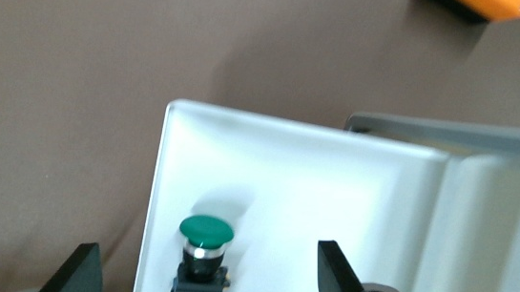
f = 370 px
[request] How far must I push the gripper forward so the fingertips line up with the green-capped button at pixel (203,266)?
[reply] approx. 79 millimeters
